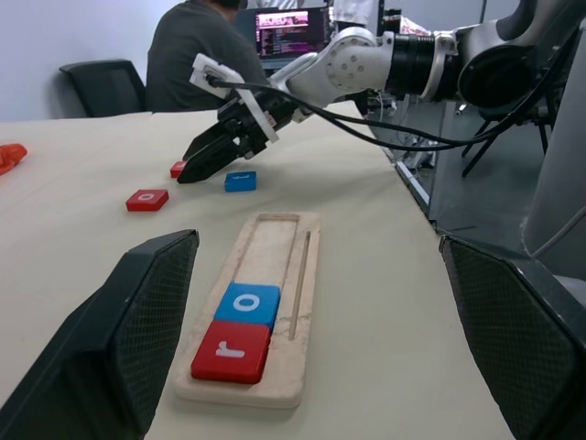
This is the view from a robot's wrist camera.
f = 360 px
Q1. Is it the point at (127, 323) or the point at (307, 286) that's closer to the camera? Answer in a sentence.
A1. Looking at the point at (127, 323) and the point at (307, 286), the camera sits closer to the point at (127, 323).

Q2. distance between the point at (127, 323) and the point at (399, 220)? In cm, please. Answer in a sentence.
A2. From the point at (127, 323) to the point at (399, 220) it is 24.8cm.

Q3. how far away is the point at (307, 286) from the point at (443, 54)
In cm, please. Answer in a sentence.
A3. From the point at (443, 54) to the point at (307, 286) it is 25.7cm.

